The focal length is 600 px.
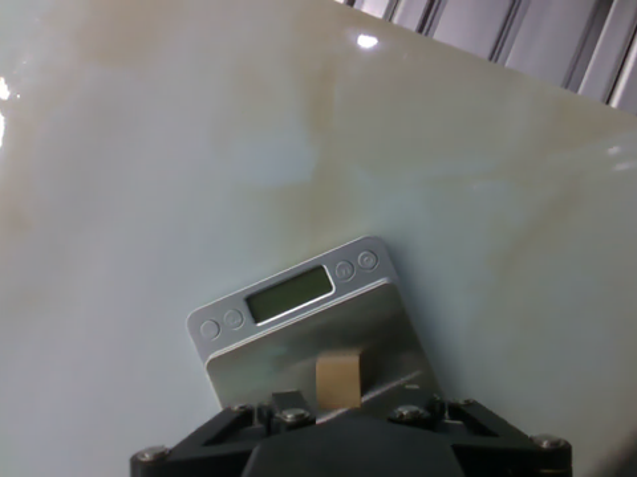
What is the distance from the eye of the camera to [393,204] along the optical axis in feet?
0.989

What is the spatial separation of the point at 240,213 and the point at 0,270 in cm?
12.4

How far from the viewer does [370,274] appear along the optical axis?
11.39 inches

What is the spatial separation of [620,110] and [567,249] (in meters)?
0.075

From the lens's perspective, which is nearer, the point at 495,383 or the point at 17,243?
the point at 495,383

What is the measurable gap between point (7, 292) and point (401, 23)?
0.794 feet

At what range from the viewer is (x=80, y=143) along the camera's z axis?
0.315m

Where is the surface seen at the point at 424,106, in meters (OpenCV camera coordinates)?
(0.054, -0.067, 0.302)

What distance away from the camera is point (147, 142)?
313mm

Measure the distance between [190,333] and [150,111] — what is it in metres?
0.114

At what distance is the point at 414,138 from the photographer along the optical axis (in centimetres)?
30.2

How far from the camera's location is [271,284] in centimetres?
29.4

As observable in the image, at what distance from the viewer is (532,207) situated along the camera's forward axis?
296 mm

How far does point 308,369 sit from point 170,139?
13.5 cm

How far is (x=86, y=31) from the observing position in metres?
0.317

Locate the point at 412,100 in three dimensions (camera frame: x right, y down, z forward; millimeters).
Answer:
(48, -71, 302)

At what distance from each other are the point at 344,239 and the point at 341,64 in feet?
0.294

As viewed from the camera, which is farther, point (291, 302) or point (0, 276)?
point (0, 276)

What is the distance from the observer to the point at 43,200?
316mm

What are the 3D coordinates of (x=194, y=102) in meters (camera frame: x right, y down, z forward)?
(-0.063, -0.069, 0.311)
